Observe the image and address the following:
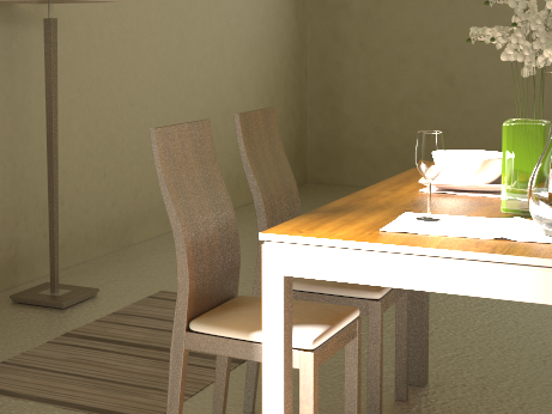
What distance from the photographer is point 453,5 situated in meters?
8.42

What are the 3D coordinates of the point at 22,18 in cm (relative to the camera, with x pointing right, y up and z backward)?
(-128, 95, -522)

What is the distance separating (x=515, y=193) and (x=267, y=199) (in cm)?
92

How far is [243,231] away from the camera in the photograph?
6.94m

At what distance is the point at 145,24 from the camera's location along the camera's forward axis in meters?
6.38

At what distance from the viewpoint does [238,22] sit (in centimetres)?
763

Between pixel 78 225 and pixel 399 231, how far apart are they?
11.4 feet

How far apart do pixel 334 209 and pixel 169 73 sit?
153 inches

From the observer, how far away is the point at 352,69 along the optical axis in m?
8.82

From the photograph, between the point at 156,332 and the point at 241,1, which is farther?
the point at 241,1

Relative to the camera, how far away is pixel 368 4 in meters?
8.68

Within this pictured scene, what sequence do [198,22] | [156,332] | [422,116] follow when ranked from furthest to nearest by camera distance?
[422,116] → [198,22] → [156,332]

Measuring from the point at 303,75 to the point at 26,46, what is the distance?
12.8 ft

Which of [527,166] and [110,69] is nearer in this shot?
[527,166]

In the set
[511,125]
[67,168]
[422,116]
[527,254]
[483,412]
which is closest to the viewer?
[527,254]

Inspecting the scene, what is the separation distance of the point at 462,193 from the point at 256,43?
15.9ft

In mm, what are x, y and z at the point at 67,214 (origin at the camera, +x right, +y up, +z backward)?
(-1136, -46, -5744)

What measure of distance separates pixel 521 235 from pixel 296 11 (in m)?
6.24

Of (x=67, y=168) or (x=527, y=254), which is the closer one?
(x=527, y=254)

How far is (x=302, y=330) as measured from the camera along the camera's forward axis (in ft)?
9.68

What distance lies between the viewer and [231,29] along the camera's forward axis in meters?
7.52

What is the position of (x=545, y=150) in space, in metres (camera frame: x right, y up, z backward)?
(0.64, 0.14, -2.61)

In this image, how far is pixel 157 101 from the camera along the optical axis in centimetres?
659
